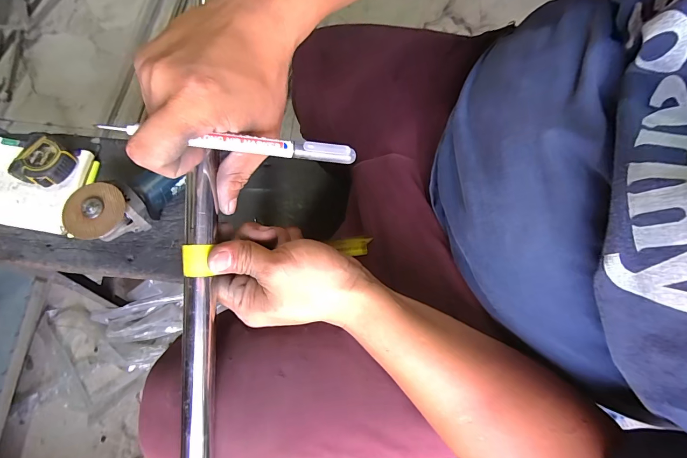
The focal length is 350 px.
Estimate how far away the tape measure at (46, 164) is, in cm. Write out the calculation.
Edges: (21, 149), (65, 180)
True size across the view: about 8.9 cm
Size in the image = sqrt((65 - 21)^2 + (180 - 149)^2) = 54 px
Depth = focal length * true size / size in the image = 350 * 8.9 / 54 = 57.7 cm
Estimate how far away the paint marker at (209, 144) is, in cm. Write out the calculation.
Edges: (99, 129), (356, 155)
True size across the view: about 17.2 cm
Size in the image = sqrt((356 - 99)^2 + (155 - 129)^2) = 258 px
Depth = focal length * true size / size in the image = 350 * 17.2 / 258 = 23.3 cm
